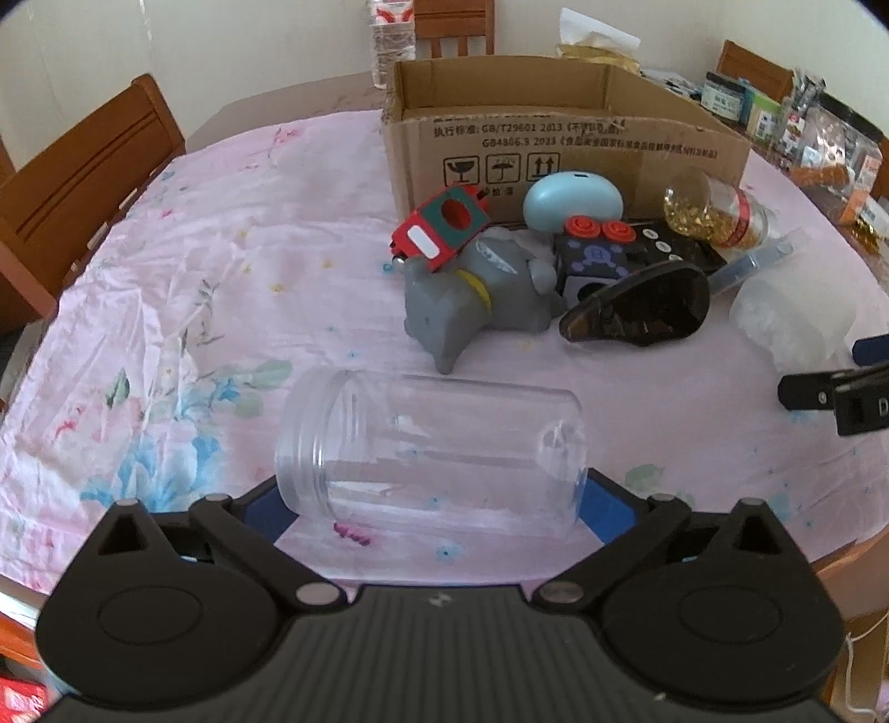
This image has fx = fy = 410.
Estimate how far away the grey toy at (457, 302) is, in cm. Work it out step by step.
Actual size: about 7.1 cm
Edges: (404, 326), (548, 263)
Size in pixels = sqrt((548 - 404)^2 + (326 - 263)^2) = 157 px
Distance from the camera = focal length * actual size / size in pixels = 410 * 7.1 / 157 = 18.5 cm
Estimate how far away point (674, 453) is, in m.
0.155
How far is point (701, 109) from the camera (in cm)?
23.3
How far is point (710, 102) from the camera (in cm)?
44.0
